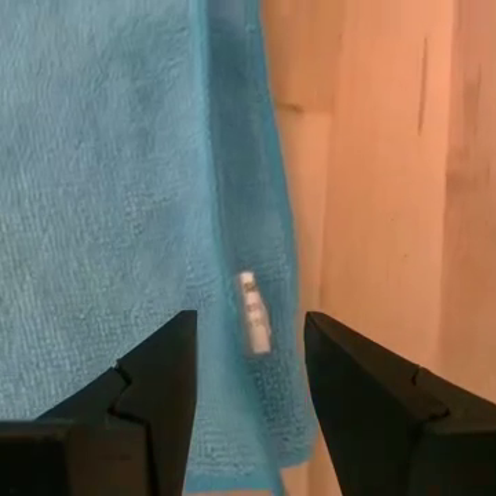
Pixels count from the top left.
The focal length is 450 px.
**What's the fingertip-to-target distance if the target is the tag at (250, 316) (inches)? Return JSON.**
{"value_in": 1.0}

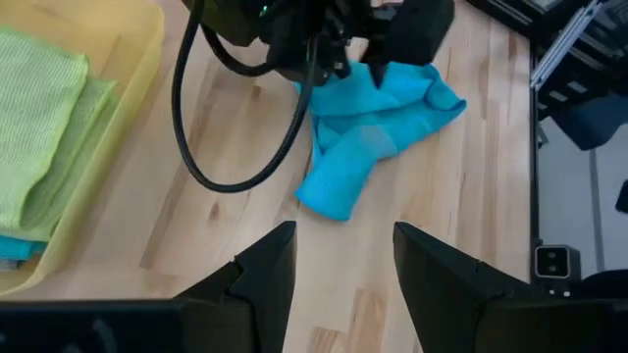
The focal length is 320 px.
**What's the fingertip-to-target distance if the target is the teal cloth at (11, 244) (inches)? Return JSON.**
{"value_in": 10.1}

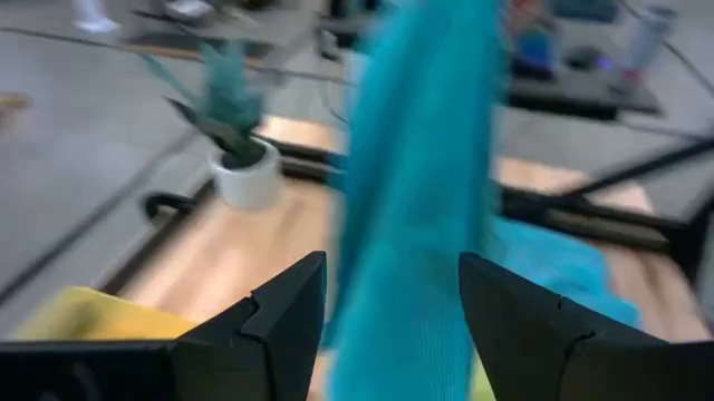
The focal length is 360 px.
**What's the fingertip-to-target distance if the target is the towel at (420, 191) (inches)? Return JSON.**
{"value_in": 1.3}

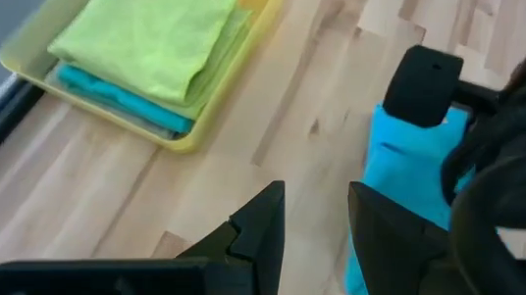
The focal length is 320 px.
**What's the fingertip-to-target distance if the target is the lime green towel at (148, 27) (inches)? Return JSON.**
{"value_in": 11.3}

